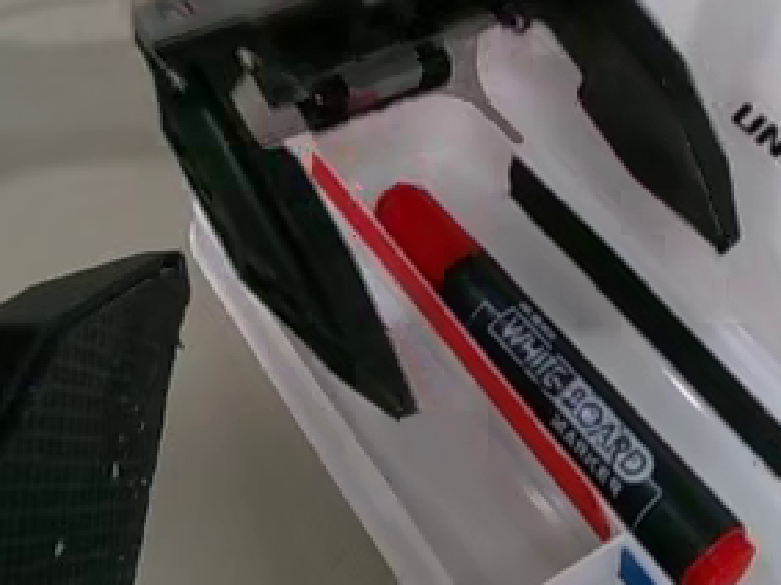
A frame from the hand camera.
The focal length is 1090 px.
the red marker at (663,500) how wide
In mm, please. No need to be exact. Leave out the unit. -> 15
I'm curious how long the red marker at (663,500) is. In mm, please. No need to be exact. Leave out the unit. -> 121
